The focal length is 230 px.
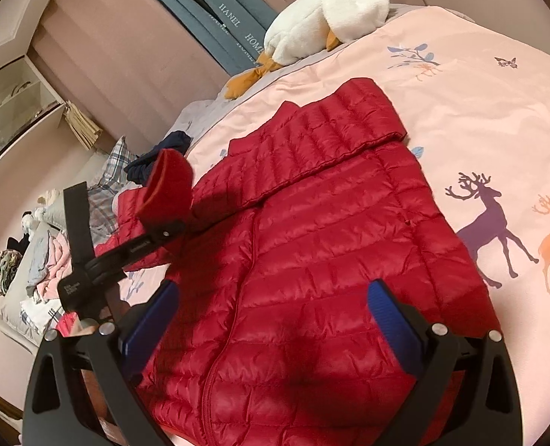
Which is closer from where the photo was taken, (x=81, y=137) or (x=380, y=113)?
(x=380, y=113)

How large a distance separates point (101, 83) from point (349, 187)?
182.6 centimetres

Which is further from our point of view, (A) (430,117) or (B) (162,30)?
(B) (162,30)

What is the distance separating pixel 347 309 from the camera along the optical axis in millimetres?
153

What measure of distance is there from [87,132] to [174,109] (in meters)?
0.729

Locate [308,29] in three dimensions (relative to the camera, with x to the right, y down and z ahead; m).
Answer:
(0.105, -0.601, 0.526)

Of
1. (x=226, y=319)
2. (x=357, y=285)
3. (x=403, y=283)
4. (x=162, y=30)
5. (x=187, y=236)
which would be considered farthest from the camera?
(x=162, y=30)

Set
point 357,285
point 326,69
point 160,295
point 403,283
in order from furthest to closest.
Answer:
point 326,69 → point 357,285 → point 403,283 → point 160,295

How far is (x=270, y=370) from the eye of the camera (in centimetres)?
14.1

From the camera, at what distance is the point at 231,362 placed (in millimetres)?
154

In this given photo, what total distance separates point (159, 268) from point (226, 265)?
0.281m

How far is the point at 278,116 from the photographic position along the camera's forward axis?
1.429 ft

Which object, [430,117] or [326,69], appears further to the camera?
[326,69]

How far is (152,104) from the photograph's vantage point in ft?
4.178

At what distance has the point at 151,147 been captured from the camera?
1.524 m

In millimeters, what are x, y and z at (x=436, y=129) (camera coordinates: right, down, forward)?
(196, -111, 213)

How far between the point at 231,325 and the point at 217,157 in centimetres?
57.4

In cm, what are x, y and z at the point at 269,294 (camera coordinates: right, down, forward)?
(-0.5, 6.3, 19.8)

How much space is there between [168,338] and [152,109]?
1.575 metres

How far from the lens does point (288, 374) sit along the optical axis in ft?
0.443

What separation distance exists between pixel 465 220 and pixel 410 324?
138 millimetres

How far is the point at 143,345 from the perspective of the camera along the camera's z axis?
6.7 cm

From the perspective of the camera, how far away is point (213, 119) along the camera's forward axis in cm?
82.6
